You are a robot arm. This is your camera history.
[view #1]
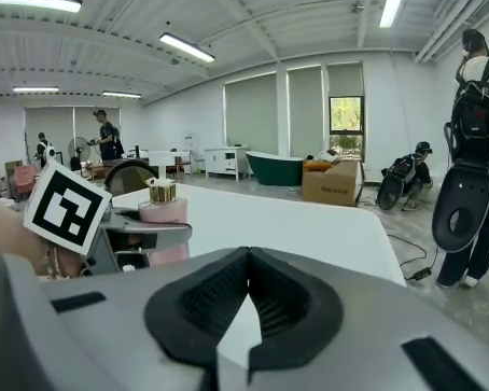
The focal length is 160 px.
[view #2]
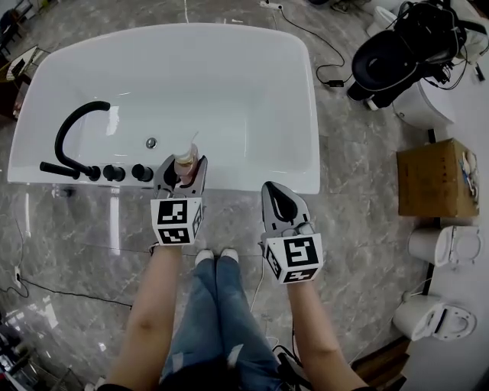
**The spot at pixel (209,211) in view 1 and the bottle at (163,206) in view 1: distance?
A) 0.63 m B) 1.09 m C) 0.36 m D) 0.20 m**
A) 0.63 m

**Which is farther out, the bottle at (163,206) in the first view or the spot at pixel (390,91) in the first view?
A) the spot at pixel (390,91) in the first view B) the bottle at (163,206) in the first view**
A) the spot at pixel (390,91) in the first view

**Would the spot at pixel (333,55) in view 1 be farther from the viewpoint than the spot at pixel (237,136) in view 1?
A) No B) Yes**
A) No

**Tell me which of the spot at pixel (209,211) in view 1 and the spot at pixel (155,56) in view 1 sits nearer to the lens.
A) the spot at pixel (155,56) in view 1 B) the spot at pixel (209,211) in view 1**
B) the spot at pixel (209,211) in view 1

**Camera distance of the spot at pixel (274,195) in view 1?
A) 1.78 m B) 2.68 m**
B) 2.68 m

